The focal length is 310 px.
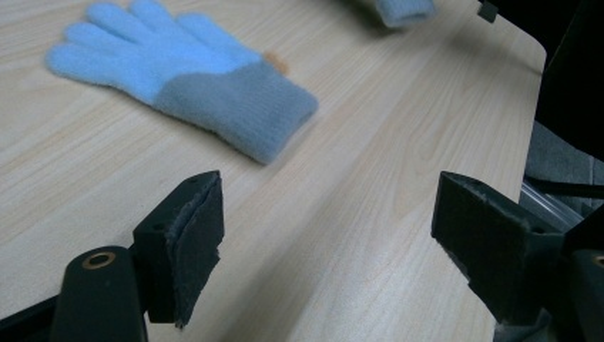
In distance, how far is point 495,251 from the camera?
0.07 meters

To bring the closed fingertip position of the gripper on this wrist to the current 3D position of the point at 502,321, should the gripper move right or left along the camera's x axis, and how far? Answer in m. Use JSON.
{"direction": "right", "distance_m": 0.037}

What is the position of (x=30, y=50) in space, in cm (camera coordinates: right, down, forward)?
(-13.7, -6.1, 15.4)

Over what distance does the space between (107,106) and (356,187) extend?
0.14 m

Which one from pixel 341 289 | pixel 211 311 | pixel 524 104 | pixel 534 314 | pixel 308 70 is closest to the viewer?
pixel 534 314

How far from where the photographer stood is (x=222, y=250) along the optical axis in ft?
0.43

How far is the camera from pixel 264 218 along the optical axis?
146 millimetres

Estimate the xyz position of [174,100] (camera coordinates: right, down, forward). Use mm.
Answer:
(-62, -35, 151)

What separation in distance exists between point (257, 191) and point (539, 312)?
11.4 centimetres

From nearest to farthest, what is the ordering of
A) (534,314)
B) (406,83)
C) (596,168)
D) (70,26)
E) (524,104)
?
1. (534,314)
2. (70,26)
3. (406,83)
4. (524,104)
5. (596,168)

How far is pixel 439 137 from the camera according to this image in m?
0.22

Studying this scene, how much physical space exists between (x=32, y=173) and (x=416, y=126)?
0.21 m

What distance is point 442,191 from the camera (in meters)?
0.09

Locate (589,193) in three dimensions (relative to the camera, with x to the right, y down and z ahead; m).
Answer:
(1.021, 0.078, 1.093)

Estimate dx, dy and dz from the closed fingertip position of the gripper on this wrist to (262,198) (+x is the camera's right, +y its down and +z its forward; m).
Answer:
(-0.029, 0.006, 0.037)

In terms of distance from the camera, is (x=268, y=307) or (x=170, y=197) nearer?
(x=170, y=197)

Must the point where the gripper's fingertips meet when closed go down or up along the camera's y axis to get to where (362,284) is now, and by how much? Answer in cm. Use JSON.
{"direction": "down", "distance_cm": 4.5}

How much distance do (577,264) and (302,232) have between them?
0.338 feet

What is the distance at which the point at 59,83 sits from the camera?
15.0cm

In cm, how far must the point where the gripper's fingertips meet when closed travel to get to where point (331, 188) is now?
5.3

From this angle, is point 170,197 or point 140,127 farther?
point 140,127

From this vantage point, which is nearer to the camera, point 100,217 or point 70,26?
point 100,217

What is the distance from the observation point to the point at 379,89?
8.85 inches

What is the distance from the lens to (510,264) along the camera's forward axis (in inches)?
2.74

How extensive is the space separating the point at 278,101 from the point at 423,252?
4.40 inches

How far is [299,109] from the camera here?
17.0 cm

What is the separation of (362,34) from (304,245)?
0.629 feet
